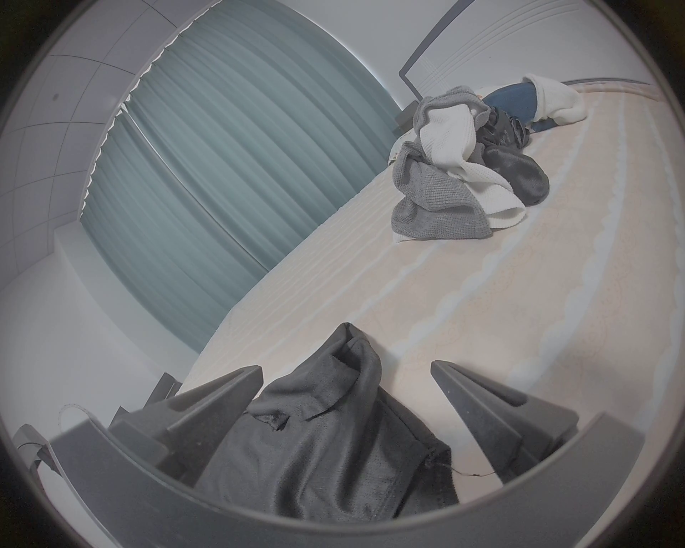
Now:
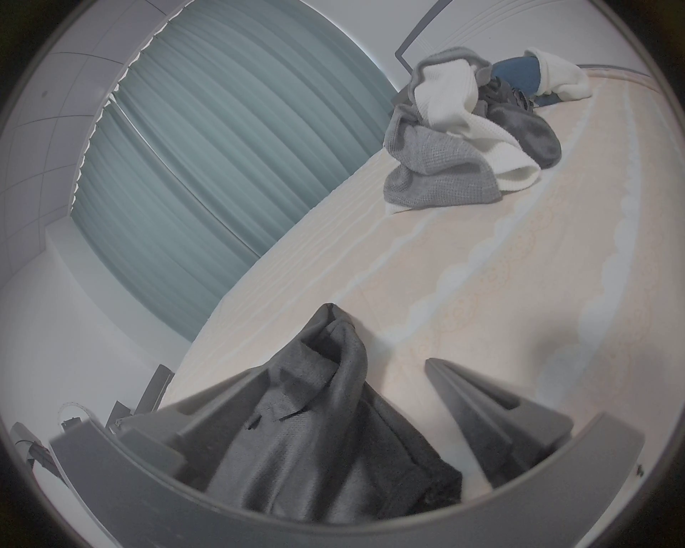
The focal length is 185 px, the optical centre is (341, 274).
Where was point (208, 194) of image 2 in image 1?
[218, 207]
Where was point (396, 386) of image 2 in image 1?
[402, 387]
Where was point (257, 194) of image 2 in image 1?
[266, 209]
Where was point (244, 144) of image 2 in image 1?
[254, 160]
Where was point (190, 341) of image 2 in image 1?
[197, 351]
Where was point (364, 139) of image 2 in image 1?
[369, 156]
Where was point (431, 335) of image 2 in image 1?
[430, 349]
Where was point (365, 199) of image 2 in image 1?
[373, 223]
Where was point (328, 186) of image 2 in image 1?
[334, 201]
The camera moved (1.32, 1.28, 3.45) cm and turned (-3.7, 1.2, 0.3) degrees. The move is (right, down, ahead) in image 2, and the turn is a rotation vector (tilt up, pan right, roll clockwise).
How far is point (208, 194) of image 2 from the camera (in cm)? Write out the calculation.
Match in image 1: (218, 207)
Lens distortion: too large to triangulate
Depth ~ 119.6 cm
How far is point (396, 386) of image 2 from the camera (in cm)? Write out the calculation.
Match in image 1: (402, 387)
Lens distortion: too large to triangulate
Depth ~ 8.5 cm
